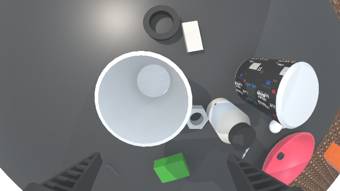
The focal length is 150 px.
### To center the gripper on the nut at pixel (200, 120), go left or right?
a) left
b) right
b

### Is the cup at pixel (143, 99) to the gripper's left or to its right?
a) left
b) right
a

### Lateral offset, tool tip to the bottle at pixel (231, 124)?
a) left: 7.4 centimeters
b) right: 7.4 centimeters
b

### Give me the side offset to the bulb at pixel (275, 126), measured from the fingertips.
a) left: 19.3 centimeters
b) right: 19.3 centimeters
b

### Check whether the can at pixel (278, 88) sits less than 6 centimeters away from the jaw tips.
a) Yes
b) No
b

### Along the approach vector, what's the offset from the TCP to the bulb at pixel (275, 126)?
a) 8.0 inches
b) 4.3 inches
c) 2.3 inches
b

